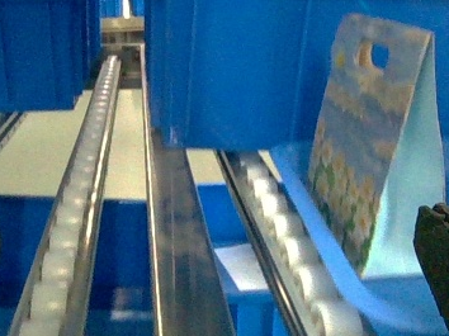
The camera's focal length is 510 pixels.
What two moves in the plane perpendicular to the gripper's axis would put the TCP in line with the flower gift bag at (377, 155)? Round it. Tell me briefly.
Shift 12 centimeters right and 11 centimeters down.
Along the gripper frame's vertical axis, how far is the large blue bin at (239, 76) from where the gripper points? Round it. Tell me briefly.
Shift 14 centimeters down.
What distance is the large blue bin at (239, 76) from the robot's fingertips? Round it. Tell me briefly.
I estimate 38 centimeters.
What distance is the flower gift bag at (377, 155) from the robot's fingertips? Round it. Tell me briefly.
I estimate 23 centimeters.
